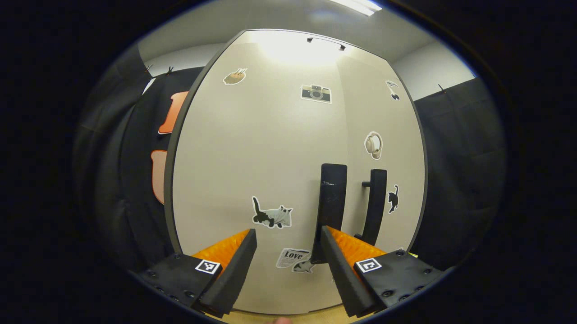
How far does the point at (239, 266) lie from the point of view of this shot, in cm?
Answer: ~7.7 centimeters
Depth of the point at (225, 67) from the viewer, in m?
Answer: ~0.219 meters
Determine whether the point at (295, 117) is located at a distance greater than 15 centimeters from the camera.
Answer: Yep
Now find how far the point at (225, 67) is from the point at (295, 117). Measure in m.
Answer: ~0.211 meters
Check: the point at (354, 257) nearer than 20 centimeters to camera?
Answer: Yep
